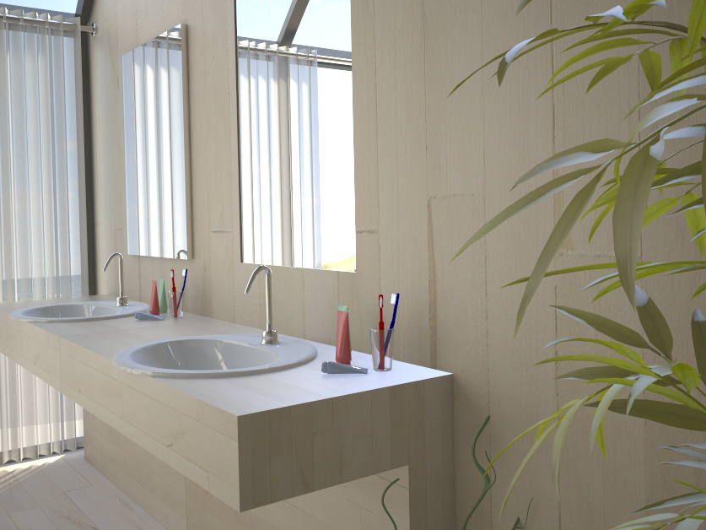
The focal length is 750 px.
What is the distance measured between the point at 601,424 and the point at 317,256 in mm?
1474

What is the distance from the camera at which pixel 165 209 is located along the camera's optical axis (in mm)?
2925

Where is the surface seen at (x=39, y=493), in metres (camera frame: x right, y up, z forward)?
(-1.31, -0.95, 3.18)

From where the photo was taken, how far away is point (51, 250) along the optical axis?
3537 mm

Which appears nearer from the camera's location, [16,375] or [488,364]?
[488,364]

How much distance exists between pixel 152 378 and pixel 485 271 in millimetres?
782

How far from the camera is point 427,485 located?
164cm

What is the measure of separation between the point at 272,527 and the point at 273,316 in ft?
1.99

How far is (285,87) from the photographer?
2.20 m

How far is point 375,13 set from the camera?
5.98 feet

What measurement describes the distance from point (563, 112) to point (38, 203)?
282 cm

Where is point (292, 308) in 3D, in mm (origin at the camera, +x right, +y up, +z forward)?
(-180, -128, 2225)

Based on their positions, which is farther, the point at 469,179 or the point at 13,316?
the point at 13,316

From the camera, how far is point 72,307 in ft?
10.3

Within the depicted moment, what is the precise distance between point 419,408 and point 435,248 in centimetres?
36

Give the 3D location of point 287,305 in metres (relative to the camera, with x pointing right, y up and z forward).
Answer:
(-0.20, -0.12, 2.25)

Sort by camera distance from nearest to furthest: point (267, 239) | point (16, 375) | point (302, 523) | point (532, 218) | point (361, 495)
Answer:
point (532, 218)
point (361, 495)
point (302, 523)
point (267, 239)
point (16, 375)

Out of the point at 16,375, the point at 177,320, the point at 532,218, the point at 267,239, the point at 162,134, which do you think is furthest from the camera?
the point at 16,375

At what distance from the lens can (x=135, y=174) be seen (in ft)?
10.4

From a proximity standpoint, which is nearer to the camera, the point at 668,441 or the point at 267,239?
the point at 668,441

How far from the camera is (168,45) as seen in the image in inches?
111

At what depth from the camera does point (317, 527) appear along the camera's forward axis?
1.92m

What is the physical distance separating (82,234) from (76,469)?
42.9 inches
